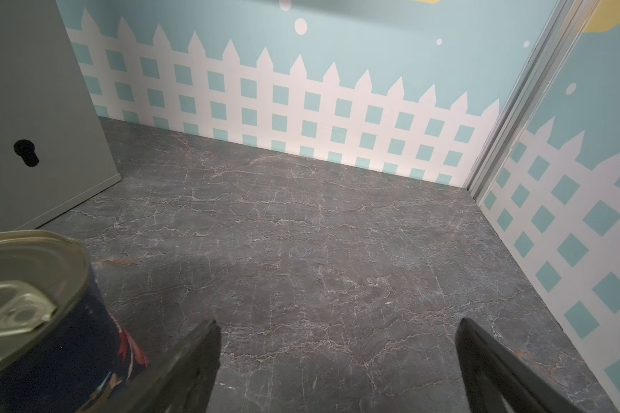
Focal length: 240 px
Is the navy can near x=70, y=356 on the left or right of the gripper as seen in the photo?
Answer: left
